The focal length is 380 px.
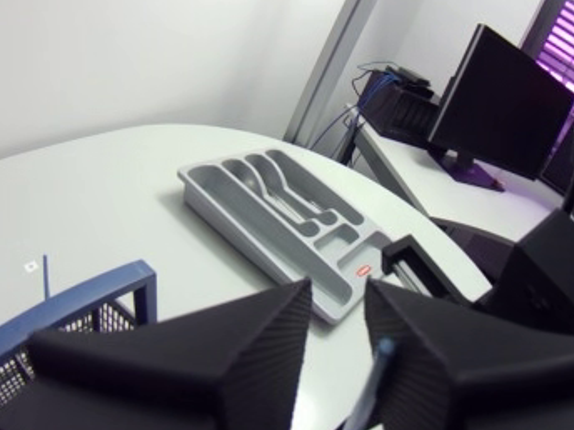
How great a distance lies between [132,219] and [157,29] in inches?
16.45

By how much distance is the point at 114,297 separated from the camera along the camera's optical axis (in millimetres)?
214

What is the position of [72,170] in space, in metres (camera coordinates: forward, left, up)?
(0.598, 0.387, 0.071)

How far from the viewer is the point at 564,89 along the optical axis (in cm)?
117.0

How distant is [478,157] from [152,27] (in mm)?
1187

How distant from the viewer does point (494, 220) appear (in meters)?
1.126

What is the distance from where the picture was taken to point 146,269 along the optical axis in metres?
0.244

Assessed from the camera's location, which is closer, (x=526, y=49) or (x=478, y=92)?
(x=478, y=92)

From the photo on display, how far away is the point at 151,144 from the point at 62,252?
1.190 feet

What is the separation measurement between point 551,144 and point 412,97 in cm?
69.7

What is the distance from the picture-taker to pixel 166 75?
2.666ft

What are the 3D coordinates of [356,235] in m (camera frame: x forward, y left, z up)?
(0.698, -0.129, -0.040)

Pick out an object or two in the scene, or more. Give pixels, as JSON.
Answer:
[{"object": "organizer", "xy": [279, 210]}]

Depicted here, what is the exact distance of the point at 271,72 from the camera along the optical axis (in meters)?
1.151

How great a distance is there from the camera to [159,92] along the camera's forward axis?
0.830 metres

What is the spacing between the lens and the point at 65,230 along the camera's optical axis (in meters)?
0.493

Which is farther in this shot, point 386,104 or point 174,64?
point 386,104
